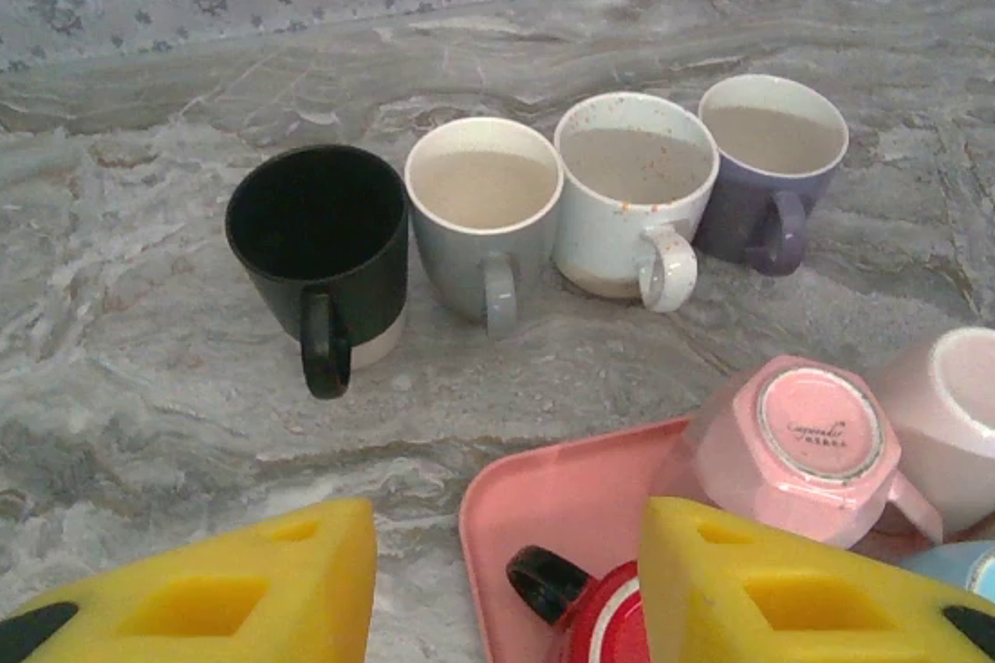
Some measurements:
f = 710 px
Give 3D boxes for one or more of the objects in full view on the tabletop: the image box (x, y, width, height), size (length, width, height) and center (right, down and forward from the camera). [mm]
1. black mug: [226, 145, 182, 254]; [117, 85, 101]; [-78, -21, 375] mm
2. gray mug: [405, 117, 158, 221]; [108, 82, 103]; [-11, -41, 388] mm

